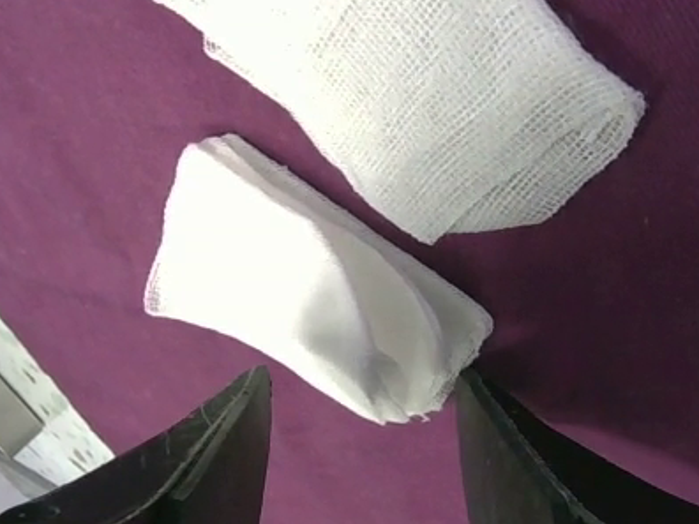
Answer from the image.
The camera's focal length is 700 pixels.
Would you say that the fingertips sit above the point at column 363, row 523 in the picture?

Yes.

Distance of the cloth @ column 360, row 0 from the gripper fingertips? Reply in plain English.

Looks like 0.080 m.

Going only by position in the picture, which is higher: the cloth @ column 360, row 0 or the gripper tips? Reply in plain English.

The cloth @ column 360, row 0 is higher in the picture.

